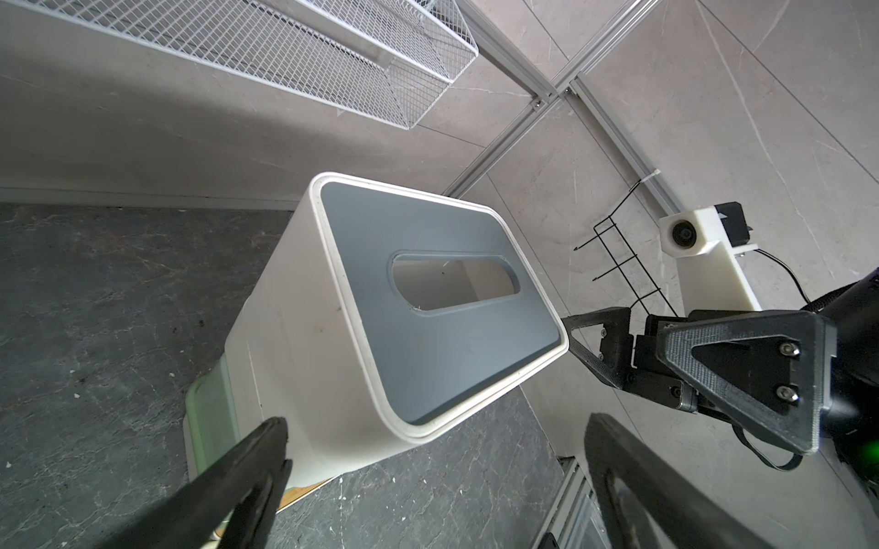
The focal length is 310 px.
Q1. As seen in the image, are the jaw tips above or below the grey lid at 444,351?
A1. below

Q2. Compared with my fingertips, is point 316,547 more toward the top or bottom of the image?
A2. bottom

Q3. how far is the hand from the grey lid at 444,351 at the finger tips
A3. 5 cm

